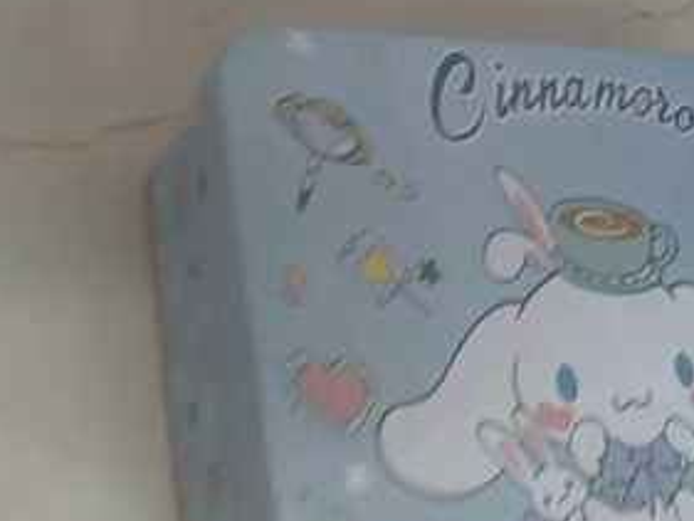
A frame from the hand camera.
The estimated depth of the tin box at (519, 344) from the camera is 8.3 inches.
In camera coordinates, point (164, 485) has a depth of 9.7 inches.
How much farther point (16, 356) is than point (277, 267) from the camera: 1.8 inches.
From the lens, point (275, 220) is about 7.7 inches away.
